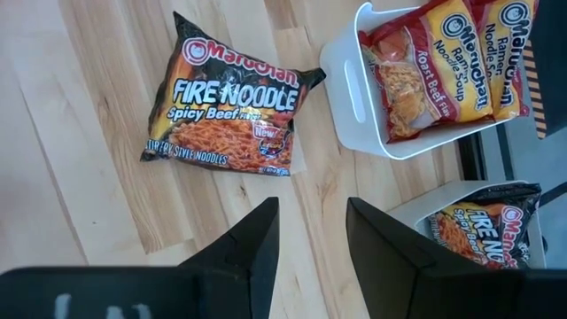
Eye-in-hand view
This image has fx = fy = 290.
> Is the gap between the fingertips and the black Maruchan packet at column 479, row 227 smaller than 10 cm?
No
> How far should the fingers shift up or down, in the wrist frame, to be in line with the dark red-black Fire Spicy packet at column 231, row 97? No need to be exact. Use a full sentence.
The up/down offset of the dark red-black Fire Spicy packet at column 231, row 97 from the tool axis, in the end effector's frame, is 2 cm up.
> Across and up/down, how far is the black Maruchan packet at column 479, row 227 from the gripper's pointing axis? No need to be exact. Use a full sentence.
The alignment correction needed for the black Maruchan packet at column 479, row 227 in the gripper's own frame is 21 cm to the right and 13 cm down.
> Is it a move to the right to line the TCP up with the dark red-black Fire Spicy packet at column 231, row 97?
No
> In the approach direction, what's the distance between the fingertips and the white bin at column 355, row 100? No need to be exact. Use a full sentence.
The along-axis distance from the fingertips to the white bin at column 355, row 100 works out to 18 cm.
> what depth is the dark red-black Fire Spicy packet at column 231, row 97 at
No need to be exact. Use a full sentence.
Measured from the camera, the dark red-black Fire Spicy packet at column 231, row 97 is 23 cm away.
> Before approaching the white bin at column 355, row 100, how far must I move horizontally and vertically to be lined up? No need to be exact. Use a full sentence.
To line the gripper up with the white bin at column 355, row 100, it should move 5 cm to the right and 1 cm up.
